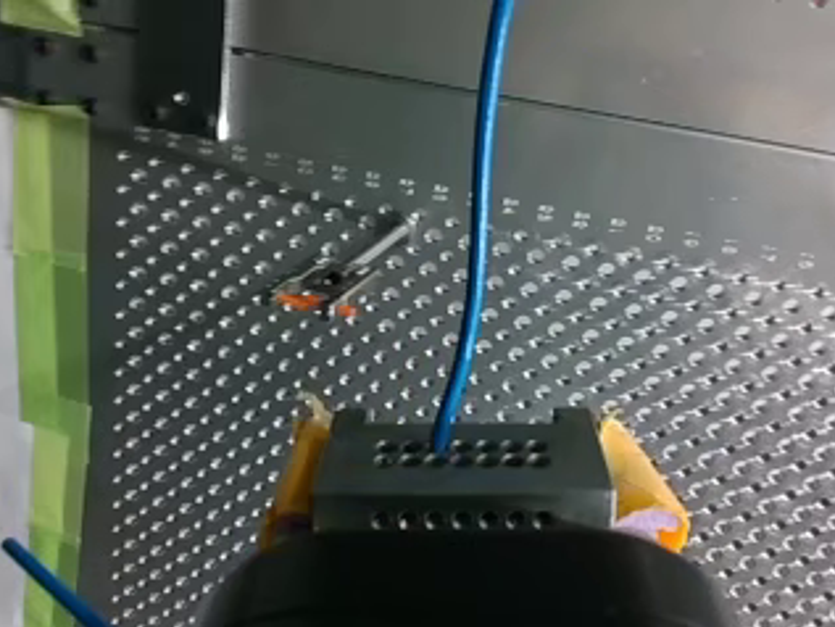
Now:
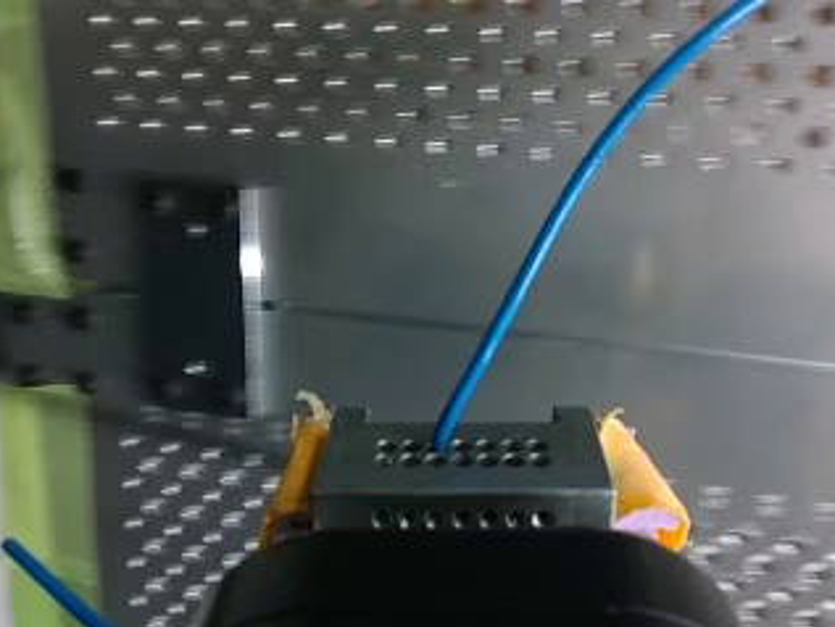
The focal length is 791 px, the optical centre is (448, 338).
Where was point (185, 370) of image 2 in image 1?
[173, 98]
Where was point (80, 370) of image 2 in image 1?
[86, 96]
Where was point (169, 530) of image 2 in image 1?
[152, 228]
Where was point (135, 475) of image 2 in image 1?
[127, 183]
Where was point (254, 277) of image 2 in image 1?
[230, 26]
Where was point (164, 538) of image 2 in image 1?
[148, 234]
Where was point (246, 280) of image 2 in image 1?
[226, 28]
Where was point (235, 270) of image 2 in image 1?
[219, 18]
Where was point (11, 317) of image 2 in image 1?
[32, 48]
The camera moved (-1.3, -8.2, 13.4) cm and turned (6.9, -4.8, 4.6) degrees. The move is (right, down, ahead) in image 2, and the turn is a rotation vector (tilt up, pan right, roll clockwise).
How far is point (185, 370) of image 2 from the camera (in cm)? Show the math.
Same point in image 1: (173, 98)
Lens distortion: small
Corrected for the turn = (173, 98) rotated by (-6.9, 4.8, -4.6) degrees = (238, 222)
Disparity in y = 222 - 370 = -148 px
Pixels from centre = 222 - 338 = -116 px
Depth = (focal length * move down - pixels from centre * move ahead) / disparity = (791 * (-8.2) - (-116) * 13.4) / (-148) = (-6486.2 - (-1554.4)) / (-148) = -4931.8 / (-148) = 33.3 cm
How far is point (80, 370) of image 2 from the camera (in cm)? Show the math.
Same point in image 1: (86, 96)
Lens distortion: small
Corrected for the turn = (86, 96) rotated by (-6.9, 4.8, -4.6) degrees = (158, 228)
Disparity in y = 228 - 370 = -142 px
Pixels from centre = 228 - 338 = -110 px
Depth = (focal length * move down - pixels from centre * move ahead) / disparity = (791 * (-8.2) - (-110) * 13.4) / (-142) = (-6486.2 - (-1474)) / (-142) = -5012.2 / (-142) = 35.3 cm
